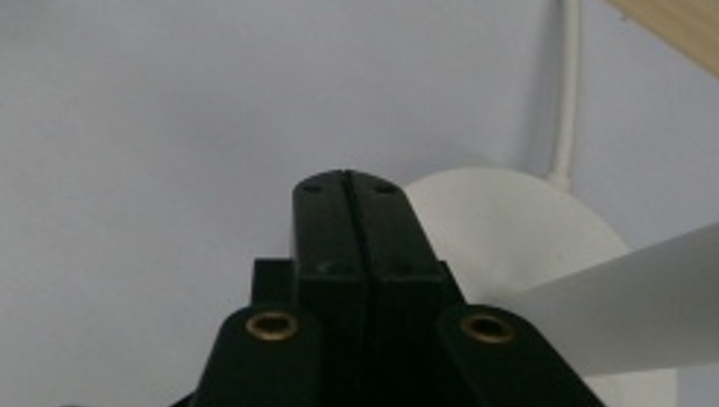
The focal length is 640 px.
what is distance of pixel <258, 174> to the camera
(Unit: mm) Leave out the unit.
200
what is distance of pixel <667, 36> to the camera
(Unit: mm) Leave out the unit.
289
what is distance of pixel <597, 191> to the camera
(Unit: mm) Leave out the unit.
236
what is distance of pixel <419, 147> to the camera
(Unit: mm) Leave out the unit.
221
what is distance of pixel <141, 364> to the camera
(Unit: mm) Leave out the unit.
172
